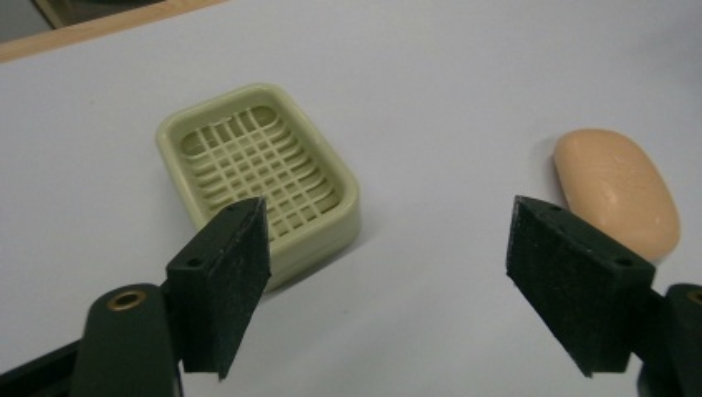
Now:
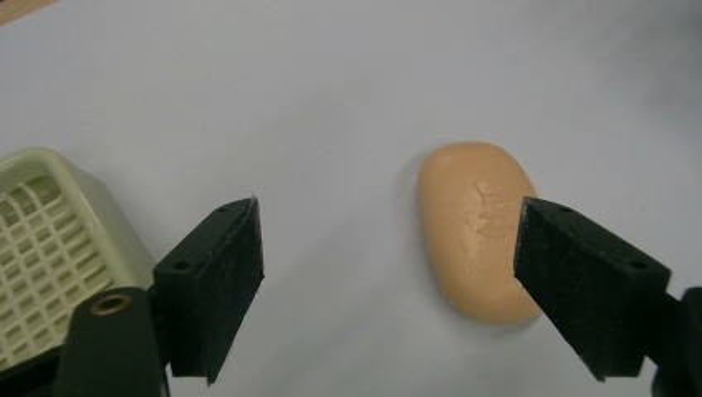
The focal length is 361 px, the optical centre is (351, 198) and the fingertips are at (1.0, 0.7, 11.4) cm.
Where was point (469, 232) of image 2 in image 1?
[608, 186]
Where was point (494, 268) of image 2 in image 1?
[633, 212]
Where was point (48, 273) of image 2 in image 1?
[270, 171]
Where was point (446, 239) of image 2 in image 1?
[588, 189]
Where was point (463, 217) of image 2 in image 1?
[602, 176]
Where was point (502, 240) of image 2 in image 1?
[636, 195]
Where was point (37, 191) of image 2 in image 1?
[256, 116]
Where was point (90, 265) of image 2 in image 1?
[301, 170]
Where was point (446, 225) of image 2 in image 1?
[588, 180]
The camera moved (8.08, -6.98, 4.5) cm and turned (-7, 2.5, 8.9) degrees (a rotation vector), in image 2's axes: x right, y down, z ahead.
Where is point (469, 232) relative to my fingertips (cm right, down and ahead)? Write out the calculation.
Match in image 1: (608, 186)
Lens distortion: small
With the camera's turn undone = (608, 186) rotated by (7, -2.5, -8.9) degrees = (581, 104)
Shift in y = 104 - 232 = -128 px
Pixels from centre = 104 - 198 = -94 px
Depth = (focal length * move down - pixels from centre * move ahead) / shift = (361 * (-6.98) - (-94) * 4.5) / (-128) = (-2519.78 - (-423)) / (-128) = -2096.78 / (-128) = 16.4 cm
Right of the camera = (x - centre x) * depth / focal length = (469 - 351) * 16.4 / 361 = 5.4 cm
Down from the camera = (y - centre y) * depth / focal length = (232 - 198) * 16.4 / 361 = 1.5 cm
From the fingertips = (right, down, depth) - fingertips = (5.4, 1.5, 16.4) - (1.0, 0.7, 11.4) = (4.4, 0.8, 5.0) cm
Is that point where the fingertips would close? no
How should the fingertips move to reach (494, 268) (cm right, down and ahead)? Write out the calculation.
Match in image 1: (633, 212)
Lens distortion: small
With the camera's turn undone = (633, 212) rotated by (7, -2.5, -8.9) degrees = (607, 127)
Shift in y = 127 - 268 = -141 px
Pixels from centre = 127 - 198 = -71 px
Depth = (focal length * move down - pixels from centre * move ahead) / shift = (361 * (-6.98) - (-71) * 4.5) / (-141) = (-2519.78 - (-319.5)) / (-141) = -2200.28 / (-141) = 15.6 cm
Right of the camera = (x - centre x) * depth / focal length = (494 - 351) * 15.6 / 361 = 6.2 cm
Down from the camera = (y - centre y) * depth / focal length = (268 - 198) * 15.6 / 361 = 3.0 cm
From the fingertips = (right, down, depth) - fingertips = (6.2, 3.0, 15.6) - (1.0, 0.7, 11.4) = (5.2, 2.3, 4.2) cm
Is that point where the fingertips would close? no
